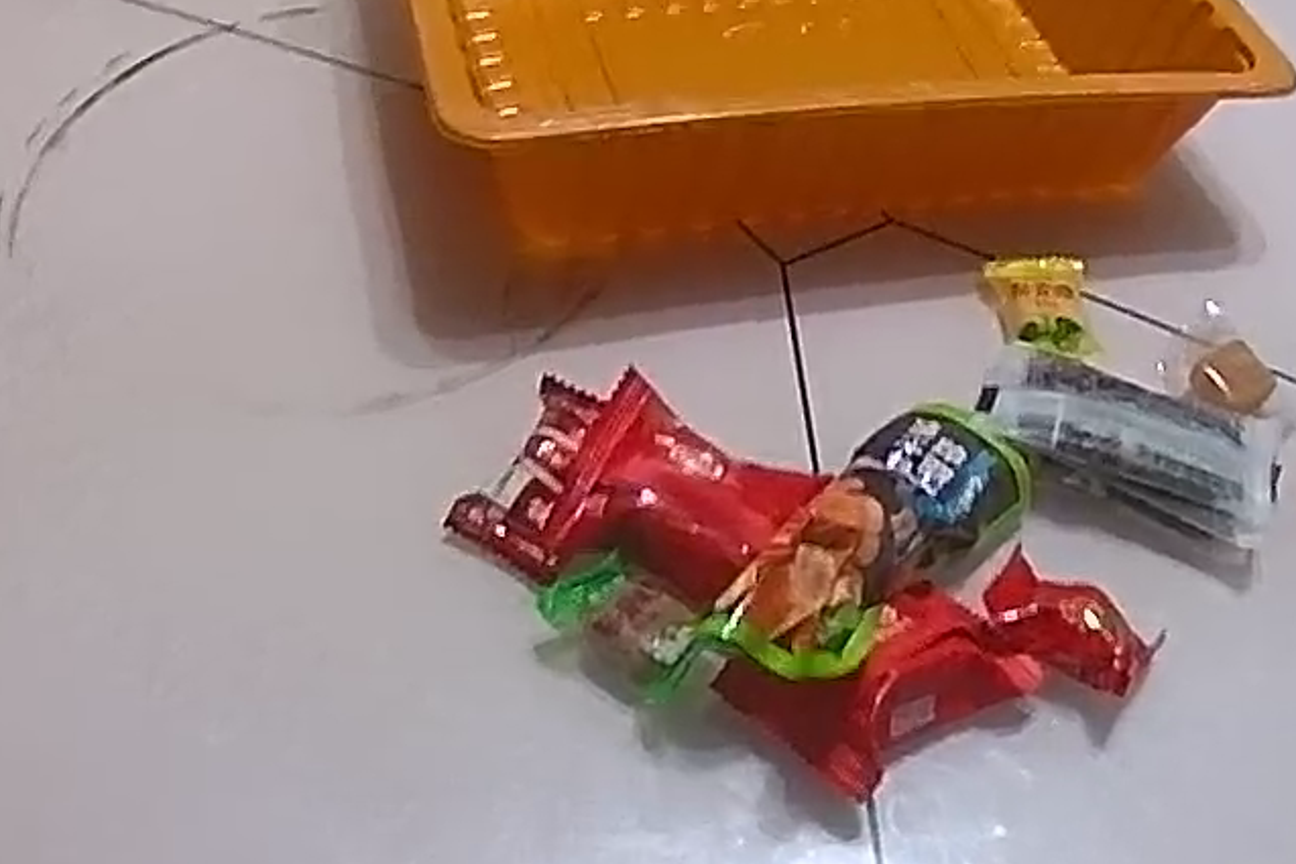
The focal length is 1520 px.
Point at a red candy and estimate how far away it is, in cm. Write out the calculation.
Position in the image: (1067, 627)
Edges: (988, 584), (1146, 667)
Size in pixels = sqrt((1146 - 988)^2 + (667 - 584)^2) = 178 px
Actual size ≈ 4.6 cm
Distance from the camera = focal length * actual size / size in pixels = 1520 * 4.6 / 178 = 39.3 cm
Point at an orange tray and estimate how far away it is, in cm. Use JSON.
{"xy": [682, 11], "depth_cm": 55.2}
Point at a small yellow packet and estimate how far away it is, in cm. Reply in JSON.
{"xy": [1034, 295], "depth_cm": 46.0}
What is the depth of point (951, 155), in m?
0.471
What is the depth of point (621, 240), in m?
0.466
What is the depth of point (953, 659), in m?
0.363
